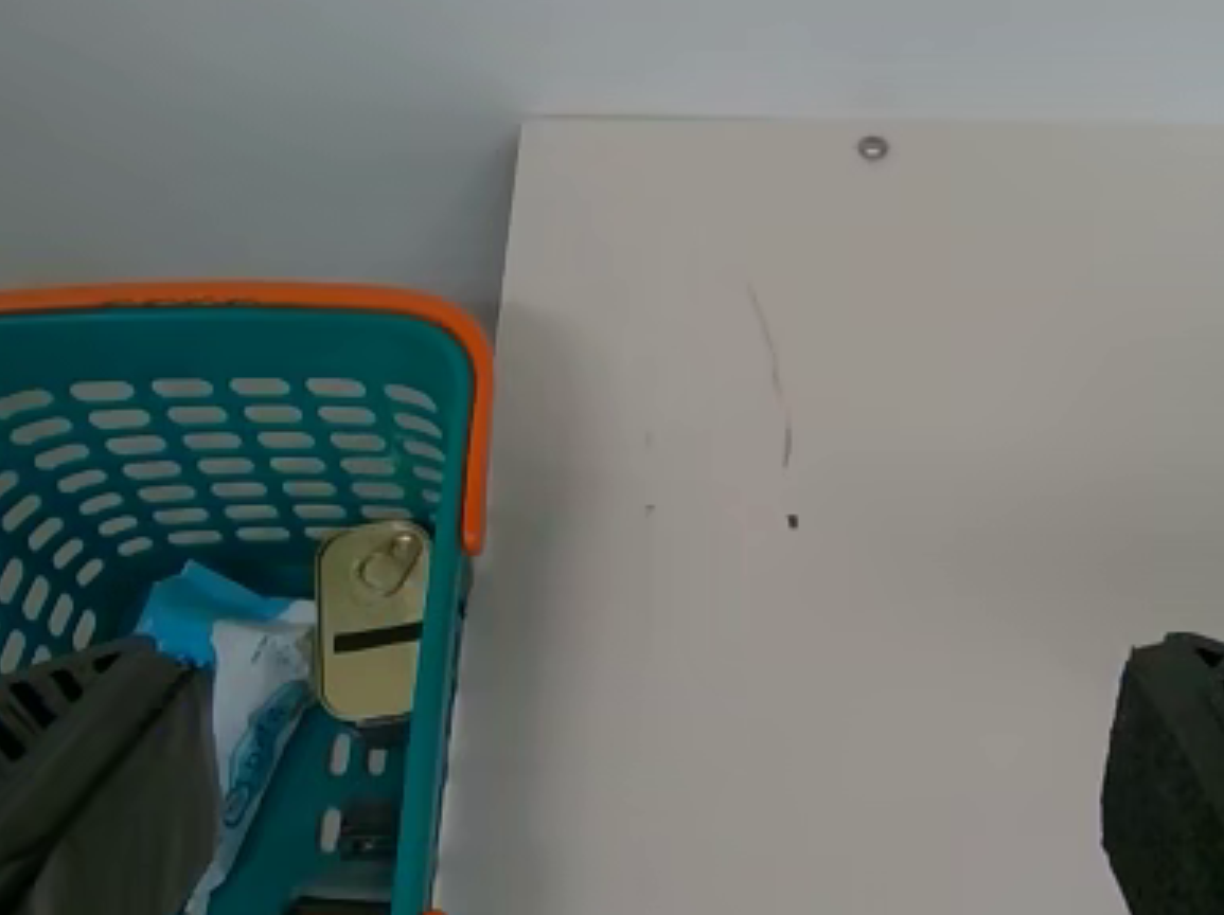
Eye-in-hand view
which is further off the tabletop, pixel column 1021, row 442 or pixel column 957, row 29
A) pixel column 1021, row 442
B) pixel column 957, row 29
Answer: B
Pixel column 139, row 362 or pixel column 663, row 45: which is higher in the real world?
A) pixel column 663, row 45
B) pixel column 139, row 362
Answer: A
